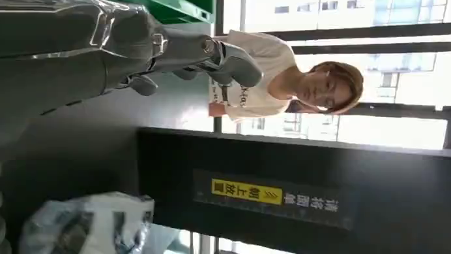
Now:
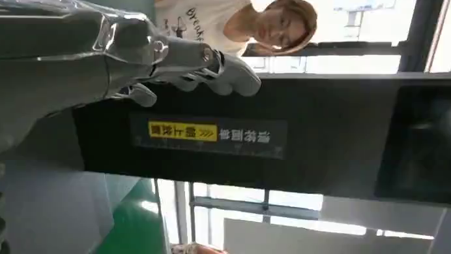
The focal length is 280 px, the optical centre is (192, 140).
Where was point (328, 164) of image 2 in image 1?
[402, 241]
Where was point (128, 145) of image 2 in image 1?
[188, 200]
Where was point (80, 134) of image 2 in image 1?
[141, 184]
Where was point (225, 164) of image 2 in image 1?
[287, 229]
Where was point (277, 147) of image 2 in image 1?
[346, 218]
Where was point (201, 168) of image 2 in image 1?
[262, 231]
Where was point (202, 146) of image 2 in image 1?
[265, 208]
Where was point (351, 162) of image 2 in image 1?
[430, 241]
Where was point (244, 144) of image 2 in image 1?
[309, 210]
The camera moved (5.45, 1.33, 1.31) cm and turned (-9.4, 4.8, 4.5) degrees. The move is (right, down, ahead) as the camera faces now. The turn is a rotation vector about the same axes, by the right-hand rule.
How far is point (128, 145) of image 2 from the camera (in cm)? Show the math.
Same point in image 1: (188, 200)
Lens distortion: small
Without the rotation = (188, 200) rotated by (9.4, -4.8, -4.5) degrees = (168, 154)
Disparity in x = 168 − 128 = 40 px
Pixels from centre = 168 − 192 = -24 px
Depth = (focal length × move right − pixels from centre × move ahead) ÷ disparity = (280 × 5.45 − (-24) × 1.31) ÷ 40 = (1526 − (-31.44)) ÷ 40 = 1557.44 ÷ 40 = 38.9 cm
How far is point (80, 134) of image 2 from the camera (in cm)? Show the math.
Same point in image 1: (141, 184)
Lens distortion: small
Without the rotation = (141, 184) rotated by (9.4, -4.8, -4.5) degrees = (119, 143)
Disparity in x = 119 − 80 = 39 px
Pixels from centre = 119 − 192 = -73 px
Depth = (focal length × move right − pixels from centre × move ahead) ÷ disparity = (280 × 5.45 − (-73) × 1.31) ÷ 39 = (1526 − (-95.63)) ÷ 39 = 1621.63 ÷ 39 = 41.6 cm
